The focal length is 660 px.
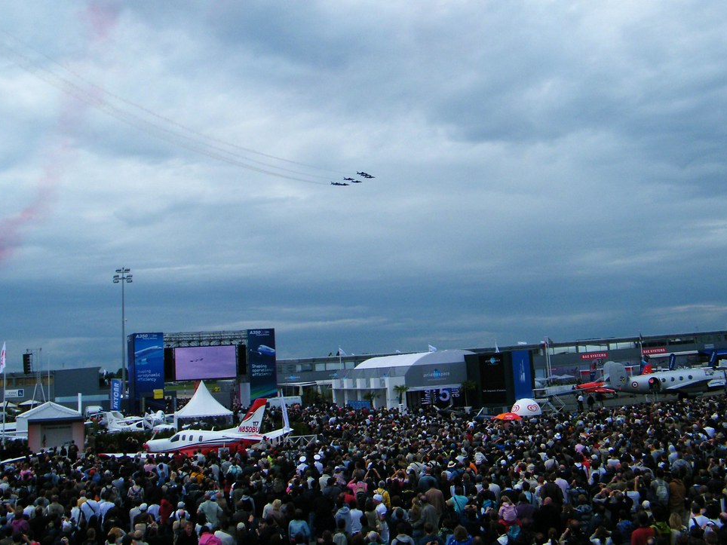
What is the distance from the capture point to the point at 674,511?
10.1 meters

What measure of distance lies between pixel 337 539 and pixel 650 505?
14.1ft

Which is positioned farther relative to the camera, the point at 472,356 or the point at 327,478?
the point at 472,356

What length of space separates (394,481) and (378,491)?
89 centimetres

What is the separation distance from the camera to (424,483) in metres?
11.9

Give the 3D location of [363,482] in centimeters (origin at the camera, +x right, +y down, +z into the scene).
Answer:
(-1, 383, 1201)

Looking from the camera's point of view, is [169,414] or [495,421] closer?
[495,421]

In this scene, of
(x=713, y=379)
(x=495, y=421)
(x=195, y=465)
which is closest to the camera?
(x=195, y=465)

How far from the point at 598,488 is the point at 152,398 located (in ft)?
143

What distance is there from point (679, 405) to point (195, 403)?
2537 centimetres

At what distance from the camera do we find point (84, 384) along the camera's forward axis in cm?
7426

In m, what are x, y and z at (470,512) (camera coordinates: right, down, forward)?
(1.54, 3.47, 9.53)

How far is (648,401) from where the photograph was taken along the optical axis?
143 ft

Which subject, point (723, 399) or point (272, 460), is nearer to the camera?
point (272, 460)

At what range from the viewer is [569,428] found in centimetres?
2225

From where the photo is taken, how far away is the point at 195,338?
51849 millimetres

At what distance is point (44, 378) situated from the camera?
77.0m

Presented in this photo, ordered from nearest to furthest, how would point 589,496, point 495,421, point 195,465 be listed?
point 589,496
point 195,465
point 495,421

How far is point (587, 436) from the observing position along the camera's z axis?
62.8 feet

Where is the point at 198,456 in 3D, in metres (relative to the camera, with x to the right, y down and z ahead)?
(-4.67, 5.22, 18.66)

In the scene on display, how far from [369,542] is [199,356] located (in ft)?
149

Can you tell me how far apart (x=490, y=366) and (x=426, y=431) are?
22.6 metres

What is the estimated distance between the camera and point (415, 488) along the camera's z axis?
11.9m
